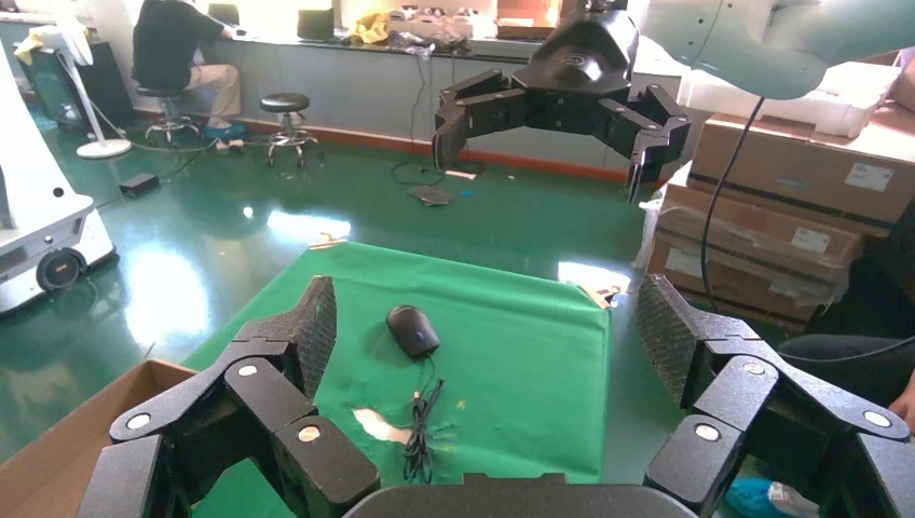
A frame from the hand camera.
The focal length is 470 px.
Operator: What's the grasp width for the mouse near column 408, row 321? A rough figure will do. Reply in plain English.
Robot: Measured across, the mouse near column 408, row 321 comes to 6 cm.
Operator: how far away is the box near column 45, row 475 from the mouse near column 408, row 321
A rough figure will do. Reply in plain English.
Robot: As the crow flies, the mouse near column 408, row 321 to the box near column 45, row 475 is 46 cm.
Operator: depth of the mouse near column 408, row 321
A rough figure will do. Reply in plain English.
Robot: The distance from the camera to the mouse near column 408, row 321 is 74 cm.
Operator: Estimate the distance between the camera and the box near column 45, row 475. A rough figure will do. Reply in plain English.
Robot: Relative to the camera, the box near column 45, row 475 sits at a depth of 52 cm.
